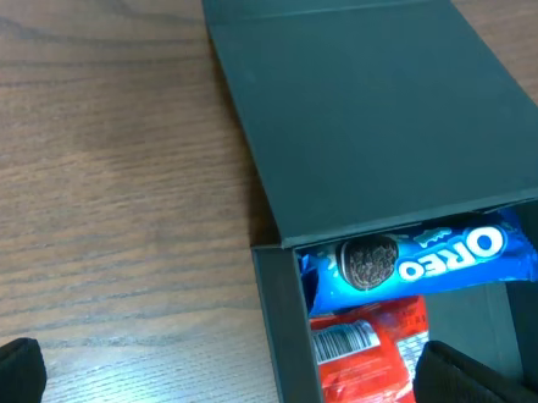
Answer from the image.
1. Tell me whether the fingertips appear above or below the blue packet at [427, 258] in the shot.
below
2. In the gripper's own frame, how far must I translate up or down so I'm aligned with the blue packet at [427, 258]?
down 0.063 meters
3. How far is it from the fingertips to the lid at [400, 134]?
0.201 meters
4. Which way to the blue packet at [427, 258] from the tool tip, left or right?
right
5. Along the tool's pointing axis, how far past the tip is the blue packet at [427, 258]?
0.149 meters
